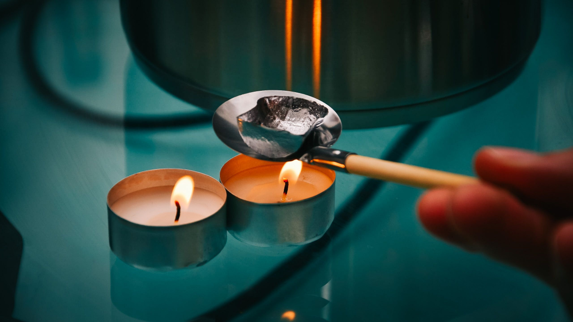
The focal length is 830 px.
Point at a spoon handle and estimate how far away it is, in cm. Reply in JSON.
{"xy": [384, 169], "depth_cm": 23.3}
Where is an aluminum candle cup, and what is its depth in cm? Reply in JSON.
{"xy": [157, 224], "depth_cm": 27.4}
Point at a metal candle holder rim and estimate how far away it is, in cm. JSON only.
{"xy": [164, 226], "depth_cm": 25.0}
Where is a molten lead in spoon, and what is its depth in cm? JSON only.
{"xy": [279, 124], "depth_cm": 30.2}
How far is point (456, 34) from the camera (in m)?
0.348
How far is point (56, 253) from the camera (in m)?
0.285
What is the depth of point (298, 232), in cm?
27.0
